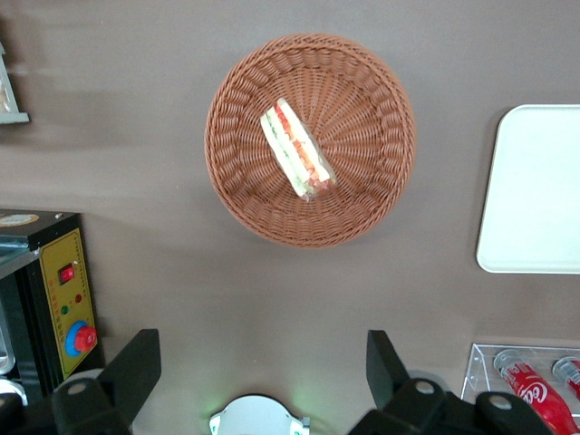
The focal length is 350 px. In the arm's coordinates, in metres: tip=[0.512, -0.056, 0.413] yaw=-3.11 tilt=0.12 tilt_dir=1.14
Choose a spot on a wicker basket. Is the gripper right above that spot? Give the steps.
Wicker basket: at (343, 92)
Where the gripper would land: (297, 184)
Error right in the image ≈ 0.067 m
Error up in the image ≈ 0.137 m
Image right, in the arm's axes = (cos(yaw), sin(yaw)) = (cos(-3.11), sin(-3.11)) = (-1.000, -0.032)
Image up, in the arm's axes = (-sin(yaw), cos(yaw)) = (0.032, -1.000)
Move = error right × image right + error up × image up = 0.067 × (-1.000, -0.032) + 0.137 × (0.032, -1.000) = (-0.063, -0.139) m
Target = tip + move = (0.512, -0.056) + (-0.063, -0.139) = (0.449, -0.195) m
Length of the move = √((-0.063)² + (-0.139)²) = 0.153 m
Lined up (within 0.02 m)? 0.153 ≥ 0.02, so no
